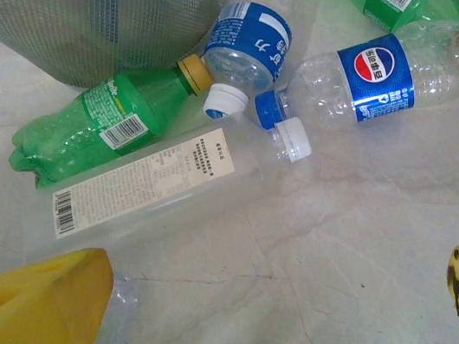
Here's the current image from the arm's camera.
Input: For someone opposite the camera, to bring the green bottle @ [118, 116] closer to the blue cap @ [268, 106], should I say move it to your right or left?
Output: left
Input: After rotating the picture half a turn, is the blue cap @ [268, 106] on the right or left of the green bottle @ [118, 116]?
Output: left
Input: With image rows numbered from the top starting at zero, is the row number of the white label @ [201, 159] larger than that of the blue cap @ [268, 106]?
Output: yes
